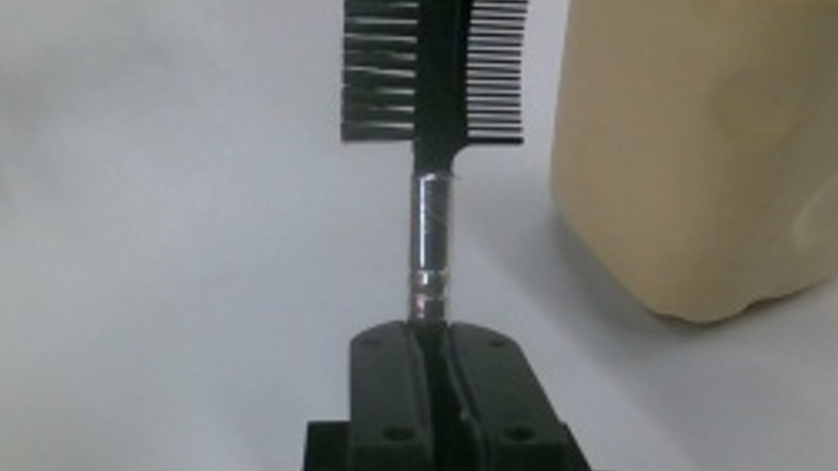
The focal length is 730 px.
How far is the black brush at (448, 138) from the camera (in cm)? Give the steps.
True span: about 2.2 cm
Edge pixels: (342, 131), (519, 143)
Span in the image = sqrt((519 - 342)^2 + (143 - 131)^2) = 177 px
Depth = focal length * true span / span in the image = 730 * 2.2 / 177 = 9.1 cm
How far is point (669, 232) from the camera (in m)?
0.200
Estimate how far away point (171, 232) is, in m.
0.283
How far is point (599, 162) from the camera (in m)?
0.218
